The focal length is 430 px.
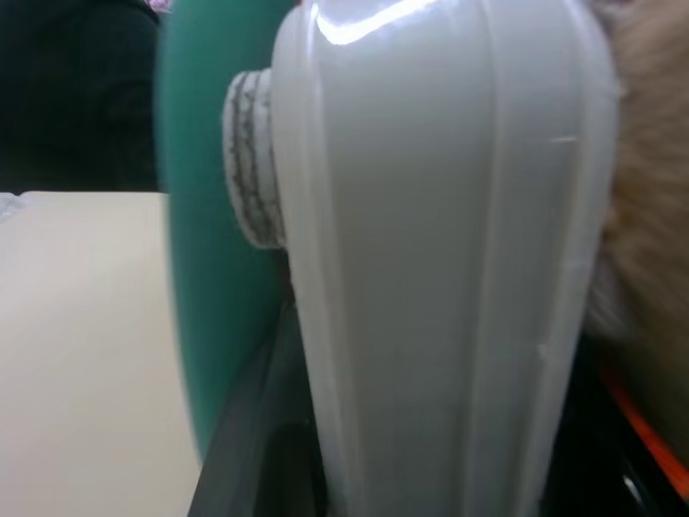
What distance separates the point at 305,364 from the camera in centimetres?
6.3

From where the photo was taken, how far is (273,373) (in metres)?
0.062

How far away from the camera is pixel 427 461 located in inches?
2.32

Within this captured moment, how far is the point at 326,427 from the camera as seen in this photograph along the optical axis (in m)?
0.057

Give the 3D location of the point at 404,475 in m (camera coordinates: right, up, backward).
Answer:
(0.008, -0.030, -0.059)

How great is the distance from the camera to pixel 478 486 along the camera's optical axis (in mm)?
60

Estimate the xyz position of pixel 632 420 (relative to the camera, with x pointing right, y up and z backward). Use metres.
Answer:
(0.041, -0.023, -0.060)

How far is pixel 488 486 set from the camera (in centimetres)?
6.0

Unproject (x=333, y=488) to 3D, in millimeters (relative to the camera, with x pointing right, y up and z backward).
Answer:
(-2, -32, -59)

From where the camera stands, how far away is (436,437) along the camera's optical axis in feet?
0.189

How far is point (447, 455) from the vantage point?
59 millimetres

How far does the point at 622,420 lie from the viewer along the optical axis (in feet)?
0.195
